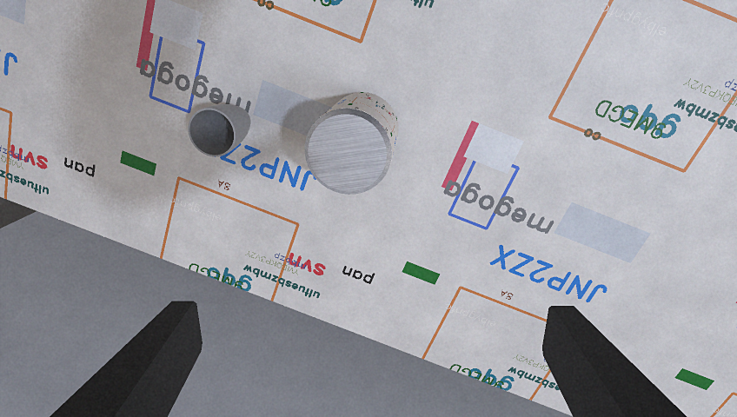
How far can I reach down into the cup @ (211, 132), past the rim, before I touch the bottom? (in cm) 6.3
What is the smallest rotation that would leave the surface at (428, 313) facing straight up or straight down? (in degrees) 0
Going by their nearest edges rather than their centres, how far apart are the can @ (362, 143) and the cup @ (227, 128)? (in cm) 7.6
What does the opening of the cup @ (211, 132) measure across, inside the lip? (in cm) 4.3
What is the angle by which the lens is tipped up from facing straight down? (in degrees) 22
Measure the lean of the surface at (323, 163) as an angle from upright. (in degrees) 90
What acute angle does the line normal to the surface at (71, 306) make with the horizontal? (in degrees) 0
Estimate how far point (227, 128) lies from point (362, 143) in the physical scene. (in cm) 19.4
